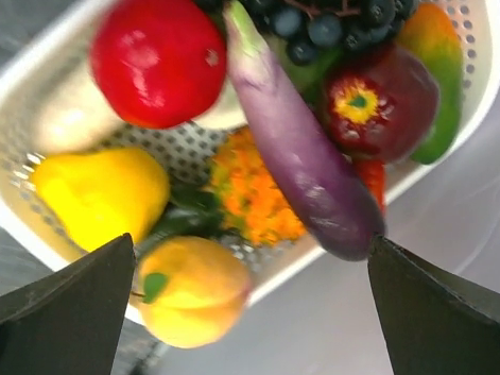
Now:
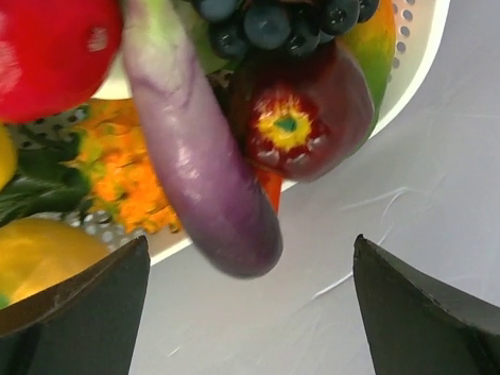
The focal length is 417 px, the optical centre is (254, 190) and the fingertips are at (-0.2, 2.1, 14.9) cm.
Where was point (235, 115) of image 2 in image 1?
[319, 111]
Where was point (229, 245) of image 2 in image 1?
[330, 214]
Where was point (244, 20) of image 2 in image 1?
[308, 30]
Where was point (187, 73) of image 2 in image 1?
[272, 71]
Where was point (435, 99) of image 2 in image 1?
out of view
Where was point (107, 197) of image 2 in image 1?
[235, 208]
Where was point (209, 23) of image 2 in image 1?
[286, 42]
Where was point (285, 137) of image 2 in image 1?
[359, 113]
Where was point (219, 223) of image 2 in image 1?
[316, 191]
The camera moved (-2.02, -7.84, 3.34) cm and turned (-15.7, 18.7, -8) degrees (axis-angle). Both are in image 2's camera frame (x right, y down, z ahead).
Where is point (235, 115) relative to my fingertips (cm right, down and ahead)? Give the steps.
Same point in image 1: (319, 111)
Lens distortion: small
With the camera's turn undone = (319, 111) rotated by (15.7, -18.7, 8) degrees = (201, -16)
Parallax in y = -16 - 115 = -131 px
Pixels from centre = -16 - 190 = -206 px
Depth = (focal length * move down - pixels from centre * move ahead) / parallax = (417 * (-7.84) - (-206) * 3.34) / (-131) = (-3269.28 - (-688.04)) / (-131) = -2581.24 / (-131) = 19.7 cm
Right of the camera = (x - centre x) * depth / focal length = (235 - 254) * 19.7 / 417 = -0.9 cm
Down from the camera = (y - centre y) * depth / focal length = (115 - 190) * 19.7 / 417 = -3.5 cm
From the fingertips = (right, down, depth) - fingertips = (-0.9, -3.5, 19.7) - (-0.2, 2.1, 14.9) = (-0.7, -5.6, 4.8) cm
Between the fingers? no
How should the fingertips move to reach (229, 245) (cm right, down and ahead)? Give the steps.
Same point in image 1: (330, 214)
Lens distortion: small
With the camera's turn undone = (330, 214) rotated by (15.7, -18.7, 8) degrees = (196, 99)
Parallax in y = 99 - 245 = -146 px
Pixels from centre = 99 - 190 = -91 px
Depth = (focal length * move down - pixels from centre * move ahead) / parallax = (417 * (-7.84) - (-91) * 3.34) / (-146) = (-3269.28 - (-303.94)) / (-146) = -2965.34 / (-146) = 20.3 cm
Right of the camera = (x - centre x) * depth / focal length = (229 - 254) * 20.3 / 417 = -1.2 cm
Down from the camera = (y - centre y) * depth / focal length = (245 - 190) * 20.3 / 417 = 2.7 cm
From the fingertips = (right, down, depth) - fingertips = (-1.2, 2.7, 20.3) - (-0.2, 2.1, 14.9) = (-1.0, 0.6, 5.4) cm
Between the fingers? no
